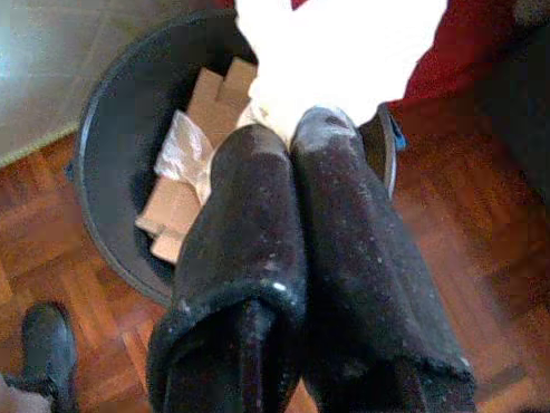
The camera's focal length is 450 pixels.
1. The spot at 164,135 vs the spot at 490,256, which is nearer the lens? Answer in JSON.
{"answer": "spot at 164,135"}
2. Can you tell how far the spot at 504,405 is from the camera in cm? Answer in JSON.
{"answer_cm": 62.8}
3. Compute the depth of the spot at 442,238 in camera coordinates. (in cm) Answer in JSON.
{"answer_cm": 65.5}
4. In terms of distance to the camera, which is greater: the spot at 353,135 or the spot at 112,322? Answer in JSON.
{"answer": "spot at 112,322"}
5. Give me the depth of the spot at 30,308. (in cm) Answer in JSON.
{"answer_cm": 66.3}
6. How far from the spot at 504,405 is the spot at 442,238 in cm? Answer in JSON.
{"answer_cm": 24.2}
